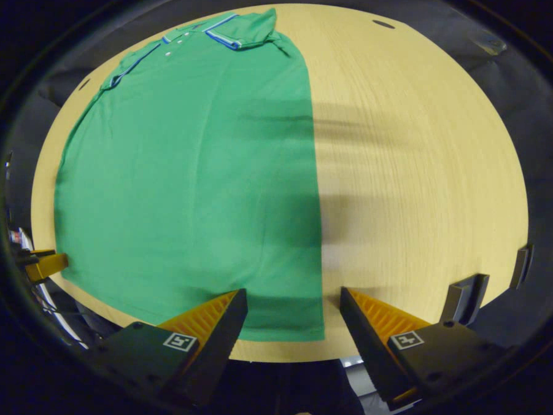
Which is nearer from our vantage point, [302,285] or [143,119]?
[302,285]

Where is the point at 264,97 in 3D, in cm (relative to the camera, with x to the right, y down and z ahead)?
(-1.3, -11.0, 14.9)

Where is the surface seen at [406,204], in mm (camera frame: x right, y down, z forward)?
(101, -3, 129)

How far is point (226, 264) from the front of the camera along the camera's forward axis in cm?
13.5

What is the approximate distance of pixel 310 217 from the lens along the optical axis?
135 millimetres

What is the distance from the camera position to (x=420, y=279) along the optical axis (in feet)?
0.402

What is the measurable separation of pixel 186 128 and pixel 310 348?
24.6cm

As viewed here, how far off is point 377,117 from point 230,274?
0.623 feet

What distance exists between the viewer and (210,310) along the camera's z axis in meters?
0.105

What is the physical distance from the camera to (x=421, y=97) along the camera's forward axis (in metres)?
0.138

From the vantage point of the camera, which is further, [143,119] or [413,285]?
[143,119]

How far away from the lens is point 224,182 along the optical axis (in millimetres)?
140

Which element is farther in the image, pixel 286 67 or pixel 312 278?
pixel 286 67

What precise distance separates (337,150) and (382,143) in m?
0.041

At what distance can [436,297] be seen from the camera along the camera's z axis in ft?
0.388

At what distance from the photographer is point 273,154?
0.461 ft

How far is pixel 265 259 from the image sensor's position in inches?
5.27

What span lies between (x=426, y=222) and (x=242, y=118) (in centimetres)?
18.2

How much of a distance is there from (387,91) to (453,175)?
116mm

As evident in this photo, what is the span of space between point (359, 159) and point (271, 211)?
80 mm

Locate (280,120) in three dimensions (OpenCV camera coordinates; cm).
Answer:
(0.2, -8.0, 14.4)
